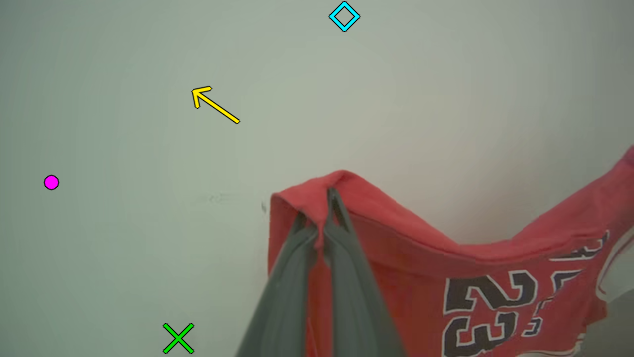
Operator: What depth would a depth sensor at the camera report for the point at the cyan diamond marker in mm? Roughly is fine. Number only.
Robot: 203
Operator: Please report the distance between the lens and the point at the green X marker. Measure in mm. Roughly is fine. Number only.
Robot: 203
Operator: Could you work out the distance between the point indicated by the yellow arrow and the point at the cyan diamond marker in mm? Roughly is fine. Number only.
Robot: 140
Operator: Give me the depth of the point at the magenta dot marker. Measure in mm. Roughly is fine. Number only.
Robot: 155
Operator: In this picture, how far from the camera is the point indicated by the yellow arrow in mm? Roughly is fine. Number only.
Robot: 176
